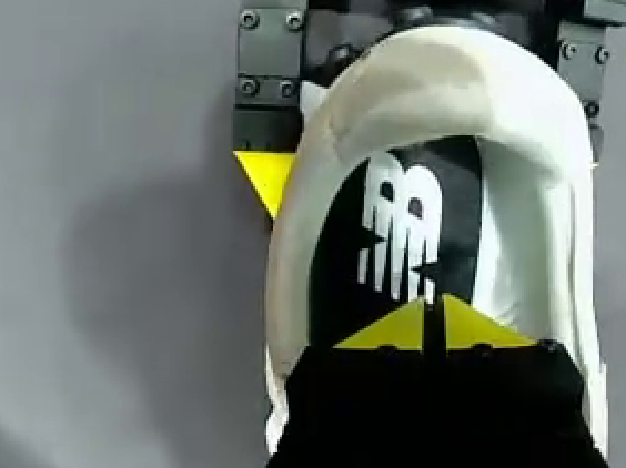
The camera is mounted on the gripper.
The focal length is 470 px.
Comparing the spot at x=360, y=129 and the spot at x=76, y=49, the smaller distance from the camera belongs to the spot at x=360, y=129.
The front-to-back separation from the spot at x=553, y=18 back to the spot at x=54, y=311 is 8.9 cm.
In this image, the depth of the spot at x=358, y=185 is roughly 14.4 cm.
